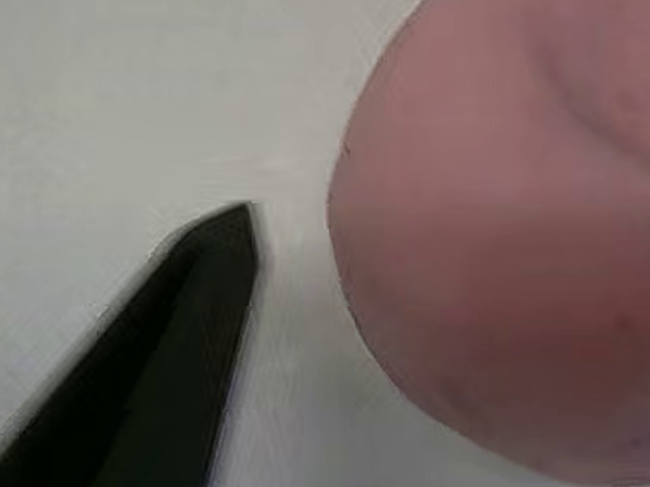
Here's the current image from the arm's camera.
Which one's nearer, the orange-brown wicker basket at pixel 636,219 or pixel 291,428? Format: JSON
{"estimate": null}
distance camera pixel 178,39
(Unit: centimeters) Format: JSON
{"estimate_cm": 15.1}
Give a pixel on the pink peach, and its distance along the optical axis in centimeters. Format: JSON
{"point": [591, 221], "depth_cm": 9.7}
